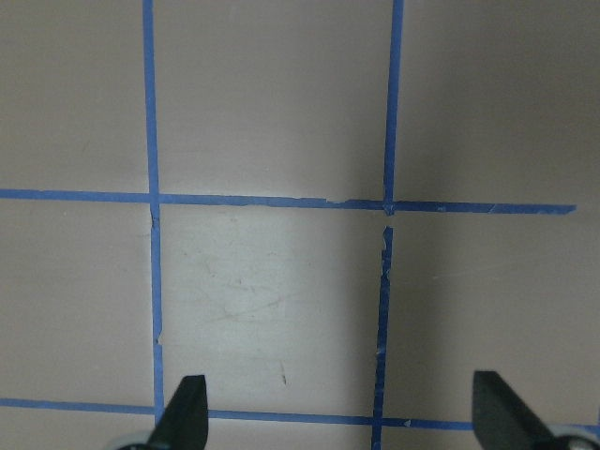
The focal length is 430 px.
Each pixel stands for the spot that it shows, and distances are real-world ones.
Kindly provide the distance between the spot at pixel x=238, y=147 and the spot at pixel x=494, y=385. Roughly is fine.
Answer: 350 millimeters
how far away is the spot at pixel x=585, y=182 from the spot at pixel x=289, y=397
Roughly is fine.
Answer: 375 millimeters
Camera-to-spot at pixel x=238, y=147 range? Roughly is fine.
Answer: 434 millimeters
depth from camera for the spot at pixel x=367, y=348
Roughly is fine.
Answer: 462 millimeters
What's the depth to the spot at pixel x=174, y=283? Roughly is fine.
Answer: 458 millimeters
I'd like the distance from the camera to the spot at pixel x=562, y=345. Roughly is fine.
Answer: 453 millimeters
Seen from the camera, which is farther off, the spot at pixel x=494, y=385 or the spot at pixel x=289, y=397?
Answer: the spot at pixel x=289, y=397
